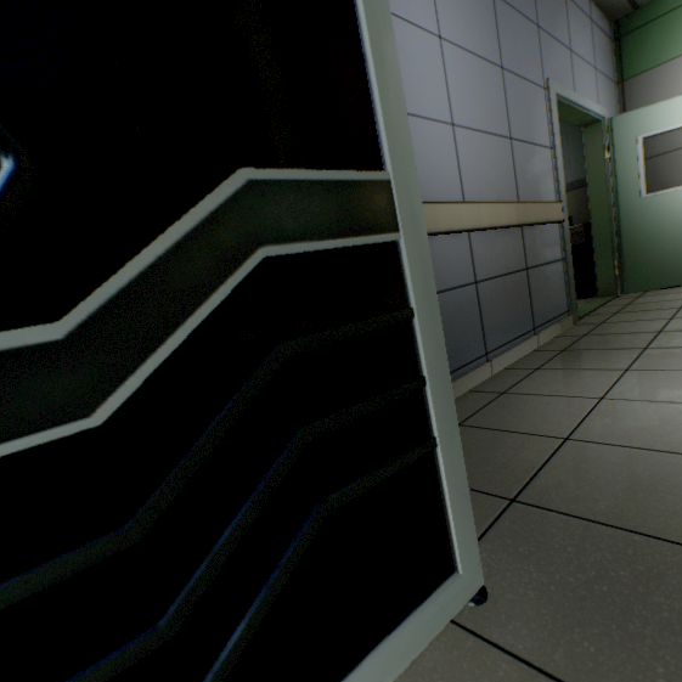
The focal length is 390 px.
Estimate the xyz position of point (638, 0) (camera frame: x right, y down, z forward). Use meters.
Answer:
(3.42, -3.89, 4.58)

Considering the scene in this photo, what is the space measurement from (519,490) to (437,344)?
78 centimetres

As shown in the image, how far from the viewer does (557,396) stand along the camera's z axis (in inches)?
79.3

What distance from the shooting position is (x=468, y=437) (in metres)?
1.76

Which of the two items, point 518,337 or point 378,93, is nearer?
point 378,93

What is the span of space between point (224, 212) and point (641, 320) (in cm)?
392

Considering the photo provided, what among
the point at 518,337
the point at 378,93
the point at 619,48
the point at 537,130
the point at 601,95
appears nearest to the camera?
the point at 378,93

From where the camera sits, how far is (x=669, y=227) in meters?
4.46

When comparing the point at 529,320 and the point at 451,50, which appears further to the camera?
the point at 529,320

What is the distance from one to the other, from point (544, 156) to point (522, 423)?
2.72 m

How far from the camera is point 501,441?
1.65 metres

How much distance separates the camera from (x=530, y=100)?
3257 millimetres

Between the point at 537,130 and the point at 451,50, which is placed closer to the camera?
the point at 451,50

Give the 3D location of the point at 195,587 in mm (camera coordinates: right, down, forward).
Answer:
(-198, 337, 519)

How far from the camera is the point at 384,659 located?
712 mm

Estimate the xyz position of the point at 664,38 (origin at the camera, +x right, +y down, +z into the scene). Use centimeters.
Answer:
(379, -353, 465)

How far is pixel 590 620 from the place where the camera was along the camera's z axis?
77cm

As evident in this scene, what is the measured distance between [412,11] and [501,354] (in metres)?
2.12

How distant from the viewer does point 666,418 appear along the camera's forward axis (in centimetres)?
154

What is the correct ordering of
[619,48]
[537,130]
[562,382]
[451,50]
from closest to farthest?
[562,382], [451,50], [537,130], [619,48]

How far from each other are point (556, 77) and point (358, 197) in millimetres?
4138

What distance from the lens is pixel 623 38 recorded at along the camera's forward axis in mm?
4915

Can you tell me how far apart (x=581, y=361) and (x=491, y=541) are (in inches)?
75.6
